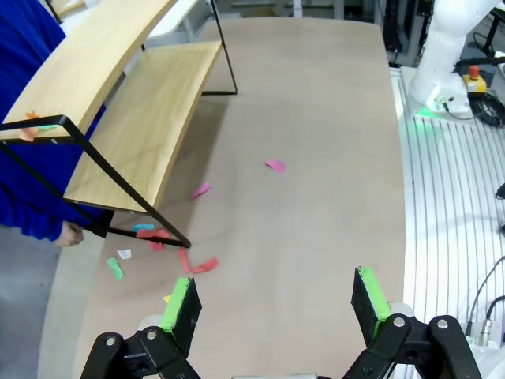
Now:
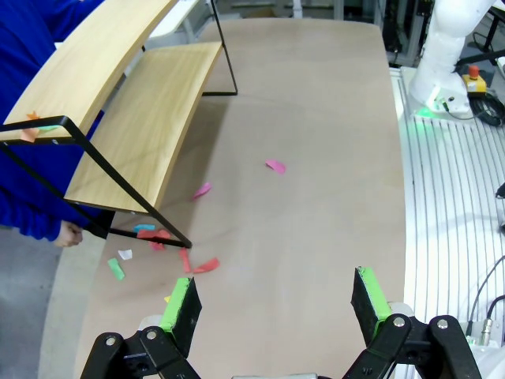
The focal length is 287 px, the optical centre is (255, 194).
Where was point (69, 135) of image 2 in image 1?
[67, 134]
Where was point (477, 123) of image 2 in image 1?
[477, 123]
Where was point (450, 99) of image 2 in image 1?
[450, 99]
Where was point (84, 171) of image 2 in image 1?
[83, 171]
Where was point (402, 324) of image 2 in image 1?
on the gripper
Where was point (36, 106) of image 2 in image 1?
[35, 105]
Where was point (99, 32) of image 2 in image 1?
[99, 31]
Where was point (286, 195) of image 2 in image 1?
[286, 194]
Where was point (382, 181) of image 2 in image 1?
[381, 181]
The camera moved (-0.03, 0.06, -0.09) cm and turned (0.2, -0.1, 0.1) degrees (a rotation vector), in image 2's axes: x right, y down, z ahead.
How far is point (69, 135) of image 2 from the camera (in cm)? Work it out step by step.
Match in image 1: (67, 134)
Lens distortion: too large to triangulate
Depth ≈ 23.0 cm
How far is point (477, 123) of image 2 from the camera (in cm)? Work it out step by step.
Match in image 1: (477, 123)
Lens distortion: too large to triangulate
Depth ≈ 72.7 cm
